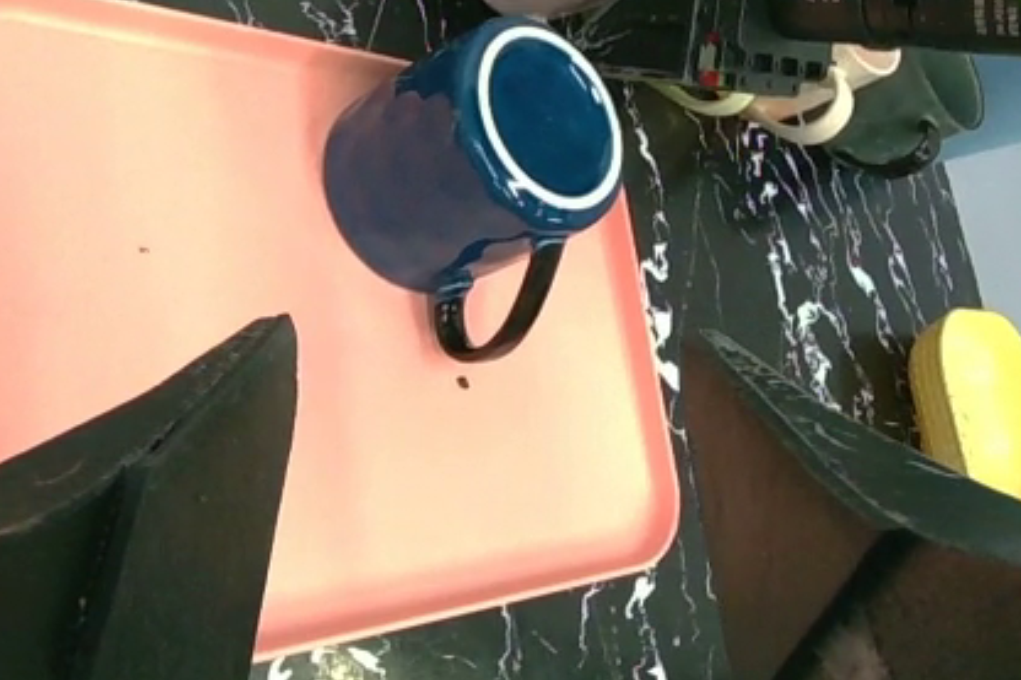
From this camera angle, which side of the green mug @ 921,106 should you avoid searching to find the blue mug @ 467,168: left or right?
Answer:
Right.
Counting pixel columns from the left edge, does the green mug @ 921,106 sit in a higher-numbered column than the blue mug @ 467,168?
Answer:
Yes.
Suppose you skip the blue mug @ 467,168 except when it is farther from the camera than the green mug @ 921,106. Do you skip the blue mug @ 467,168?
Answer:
Yes.
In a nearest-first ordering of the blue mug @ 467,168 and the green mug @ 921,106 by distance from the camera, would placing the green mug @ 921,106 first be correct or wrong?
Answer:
Wrong.
